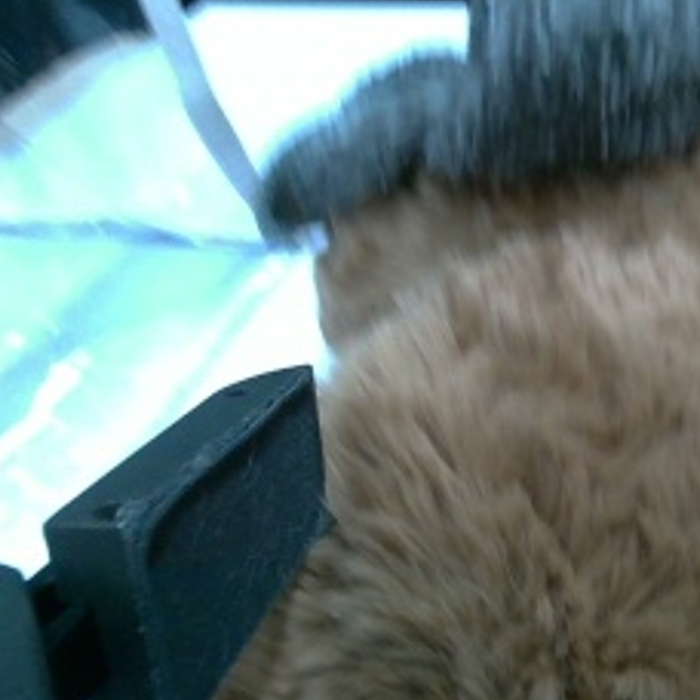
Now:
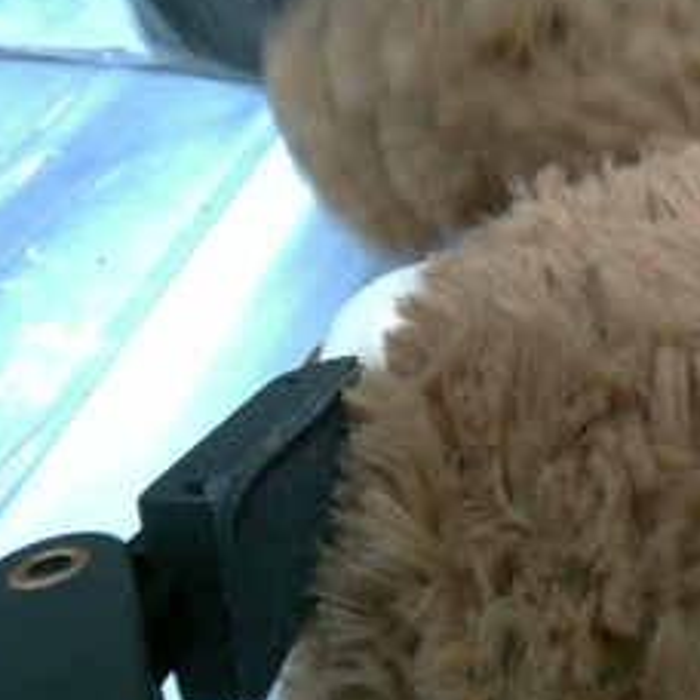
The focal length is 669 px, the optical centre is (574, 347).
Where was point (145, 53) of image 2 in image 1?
[135, 226]
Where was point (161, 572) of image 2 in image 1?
on the gripper
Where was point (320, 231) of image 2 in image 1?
hidden
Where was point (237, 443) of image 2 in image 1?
on the gripper
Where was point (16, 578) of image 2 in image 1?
on the gripper
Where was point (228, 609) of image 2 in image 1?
on the gripper
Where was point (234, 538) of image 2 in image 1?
on the gripper
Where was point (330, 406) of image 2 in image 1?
on the gripper
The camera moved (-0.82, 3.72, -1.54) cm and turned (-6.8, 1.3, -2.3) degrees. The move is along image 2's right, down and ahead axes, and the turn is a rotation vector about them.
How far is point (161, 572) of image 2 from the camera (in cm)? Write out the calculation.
In image 1: it moves with the camera, so can't triangulate
Depth: about 6.4 cm
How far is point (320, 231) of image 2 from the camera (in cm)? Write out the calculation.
In image 1: hidden, so can't triangulate
Depth: about 24.7 cm
